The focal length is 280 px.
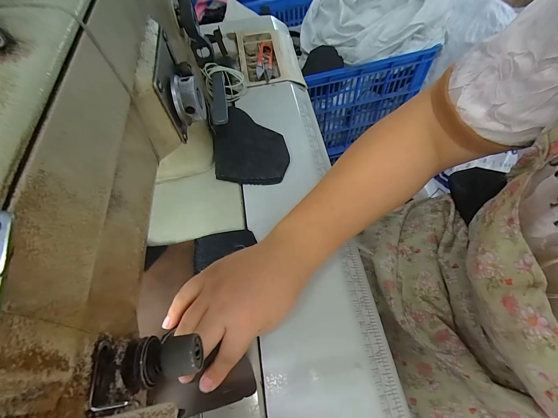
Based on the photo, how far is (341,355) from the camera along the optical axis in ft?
0.84

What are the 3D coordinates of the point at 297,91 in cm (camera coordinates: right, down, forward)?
(2.9, -18.7, 44.6)

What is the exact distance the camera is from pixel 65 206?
11.0 centimetres

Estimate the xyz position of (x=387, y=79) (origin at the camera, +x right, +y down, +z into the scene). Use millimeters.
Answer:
(278, -332, 722)

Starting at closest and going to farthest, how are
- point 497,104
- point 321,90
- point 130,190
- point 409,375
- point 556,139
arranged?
point 130,190 → point 556,139 → point 497,104 → point 409,375 → point 321,90

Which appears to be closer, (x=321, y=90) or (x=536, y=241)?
(x=536, y=241)

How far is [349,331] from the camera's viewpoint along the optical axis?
0.27m

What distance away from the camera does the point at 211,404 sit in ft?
0.78

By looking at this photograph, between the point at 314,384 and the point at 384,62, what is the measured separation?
70.0 centimetres

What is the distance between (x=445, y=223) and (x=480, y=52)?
0.28m

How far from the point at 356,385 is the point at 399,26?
73.6 cm

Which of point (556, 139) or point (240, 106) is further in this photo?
point (240, 106)

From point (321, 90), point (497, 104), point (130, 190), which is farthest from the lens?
point (321, 90)

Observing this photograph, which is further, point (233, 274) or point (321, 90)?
point (321, 90)

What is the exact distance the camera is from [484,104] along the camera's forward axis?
9.09 inches

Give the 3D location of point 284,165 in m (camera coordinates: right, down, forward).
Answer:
(0.007, -0.054, 0.355)

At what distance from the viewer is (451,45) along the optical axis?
80.9 centimetres

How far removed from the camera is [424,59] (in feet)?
2.27

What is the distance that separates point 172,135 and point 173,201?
0.457 feet

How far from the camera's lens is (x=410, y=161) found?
277 millimetres

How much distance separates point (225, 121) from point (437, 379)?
1.446 feet

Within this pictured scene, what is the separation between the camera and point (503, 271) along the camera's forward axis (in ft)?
0.72

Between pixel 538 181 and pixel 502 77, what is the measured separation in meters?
0.09
